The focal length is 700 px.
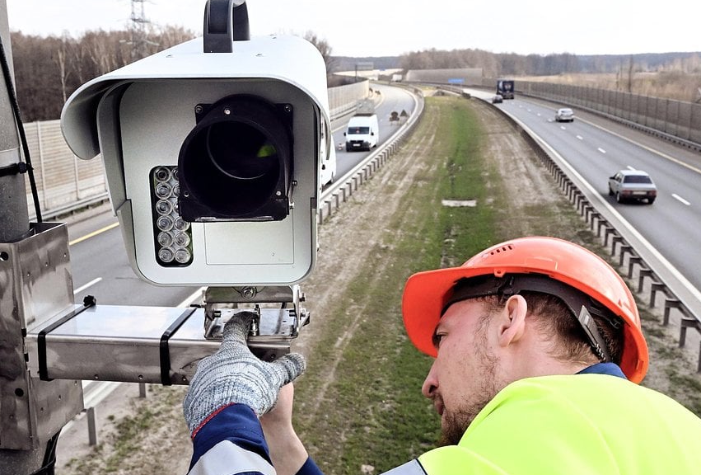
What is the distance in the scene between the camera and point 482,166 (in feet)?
120

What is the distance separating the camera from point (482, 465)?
1.38 m

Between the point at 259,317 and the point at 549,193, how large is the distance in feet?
92.6

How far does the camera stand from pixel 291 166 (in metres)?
2.10

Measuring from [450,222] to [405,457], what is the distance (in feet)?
50.0

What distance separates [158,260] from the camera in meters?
2.27

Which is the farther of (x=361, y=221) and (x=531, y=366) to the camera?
(x=361, y=221)

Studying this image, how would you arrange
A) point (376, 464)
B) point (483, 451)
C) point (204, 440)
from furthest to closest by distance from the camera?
point (376, 464) → point (204, 440) → point (483, 451)

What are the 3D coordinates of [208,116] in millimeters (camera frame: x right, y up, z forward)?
(-405, 345, 2004)

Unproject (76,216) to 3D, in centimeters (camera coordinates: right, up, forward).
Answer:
(-969, 74, 2473)

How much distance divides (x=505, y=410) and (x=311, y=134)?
40.4 inches

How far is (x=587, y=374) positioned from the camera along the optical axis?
1.64 m

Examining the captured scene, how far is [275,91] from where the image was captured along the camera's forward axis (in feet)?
6.81

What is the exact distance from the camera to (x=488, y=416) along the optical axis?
5.10 feet

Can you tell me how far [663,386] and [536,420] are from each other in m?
10.6

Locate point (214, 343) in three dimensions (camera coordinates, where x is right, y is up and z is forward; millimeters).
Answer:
(-398, -310, 2054)

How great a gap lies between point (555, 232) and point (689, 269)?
14.5 feet

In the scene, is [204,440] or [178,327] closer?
[204,440]

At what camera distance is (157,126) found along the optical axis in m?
2.17

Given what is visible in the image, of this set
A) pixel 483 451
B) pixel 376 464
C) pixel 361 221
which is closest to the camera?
pixel 483 451

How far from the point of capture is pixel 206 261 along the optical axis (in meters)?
2.25

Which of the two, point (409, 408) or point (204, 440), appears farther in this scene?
point (409, 408)

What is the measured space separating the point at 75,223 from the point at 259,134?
77.6 feet
